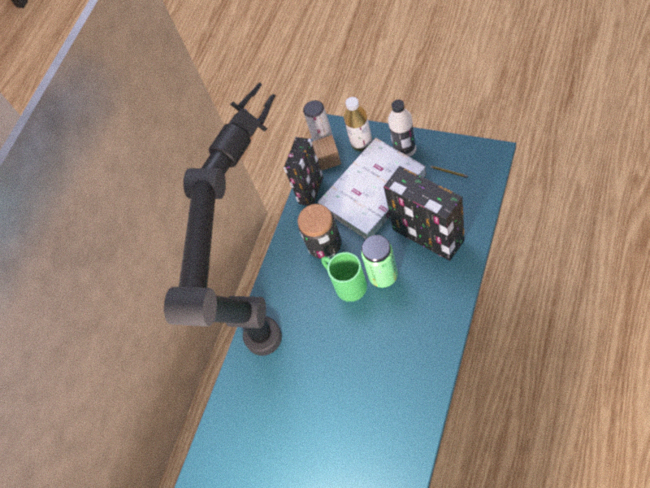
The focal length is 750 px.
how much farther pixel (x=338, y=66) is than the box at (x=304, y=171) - 1.19 m
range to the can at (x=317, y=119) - 1.84 m
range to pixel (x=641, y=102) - 2.62 m
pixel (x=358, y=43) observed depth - 2.99 m
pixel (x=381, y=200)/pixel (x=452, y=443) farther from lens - Pixel (x=452, y=443)
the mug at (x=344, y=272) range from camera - 1.75 m
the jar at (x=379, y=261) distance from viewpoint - 1.62 m
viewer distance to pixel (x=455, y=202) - 1.57 m
